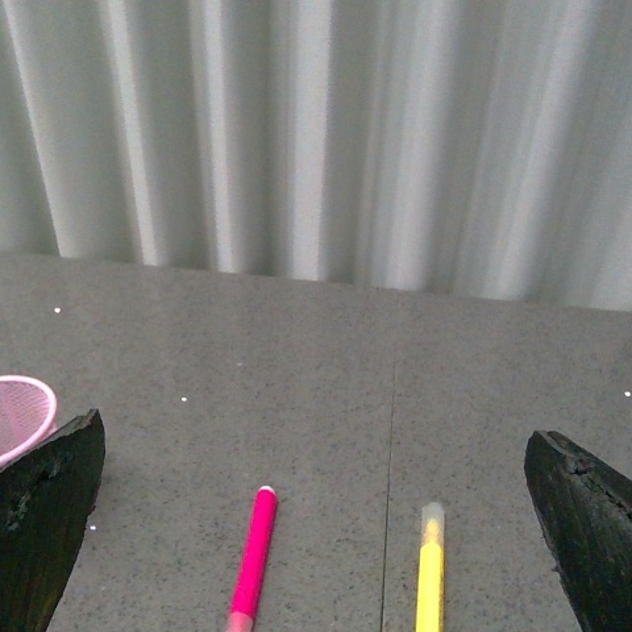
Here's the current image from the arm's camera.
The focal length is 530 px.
If things can only be pushed leftward in the camera's view, which of the yellow pen @ (431, 579) or the pink pen @ (254, 554) should be pushed to widen the gap between them? the pink pen
To hold on to the yellow pen @ (431, 579) for as long as possible while panning, which way should the camera go, right or left? right
